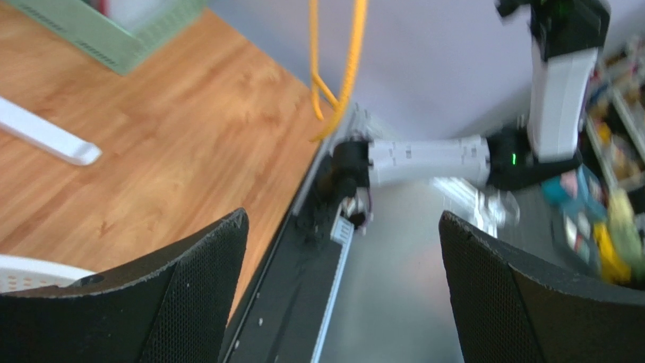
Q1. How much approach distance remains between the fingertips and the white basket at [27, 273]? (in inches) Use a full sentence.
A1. In the pointing direction, the distance still to close between the jaws and the white basket is 2.0 inches.

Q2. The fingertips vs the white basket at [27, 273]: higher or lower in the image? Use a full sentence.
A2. In the image, the fingertips appear higher than the white basket at [27, 273].

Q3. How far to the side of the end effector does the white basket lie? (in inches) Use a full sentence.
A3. The lateral offset of the white basket from the gripper fingertips is 11.7 inches left.

